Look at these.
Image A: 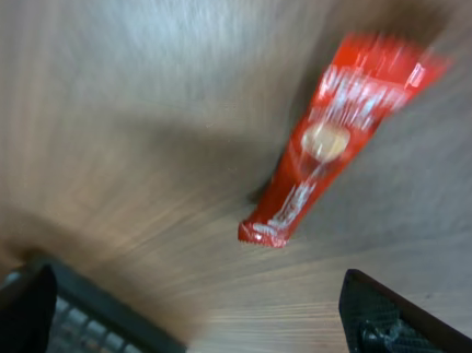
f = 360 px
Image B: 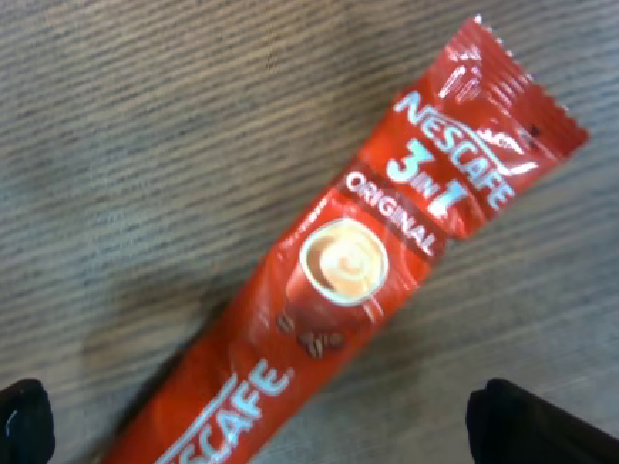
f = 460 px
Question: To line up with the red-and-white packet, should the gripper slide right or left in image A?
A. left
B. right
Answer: B

